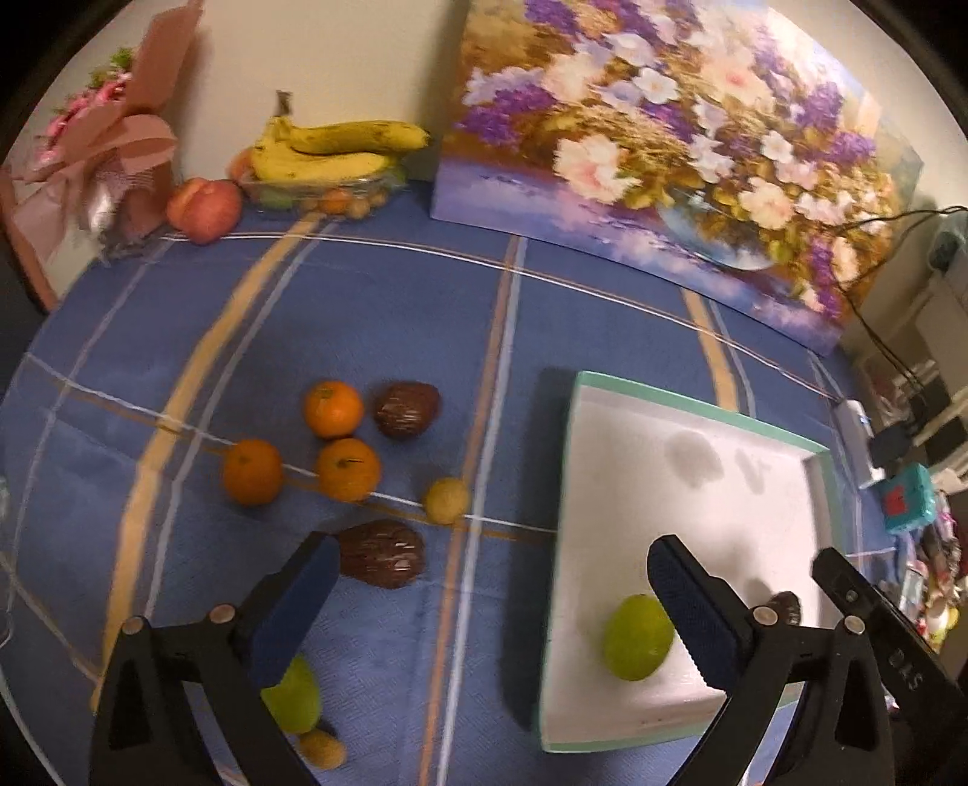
If this photo were turned upside down, would the green fruit at (636, 636) show up to the left or right of the small yellow fruit at (446, 500)?
Answer: left
Does nudging the green fruit at (636, 636) on its left side, as the camera sees it, move it closer or farther, relative to the small yellow fruit at (446, 500)?
Answer: farther
If the goal is to get the painting nearer the photo's vertical midline, should I tap its right or left side?
Answer: right
With the camera held level facing north, which way from centre lies the painting, west or east?
Answer: east
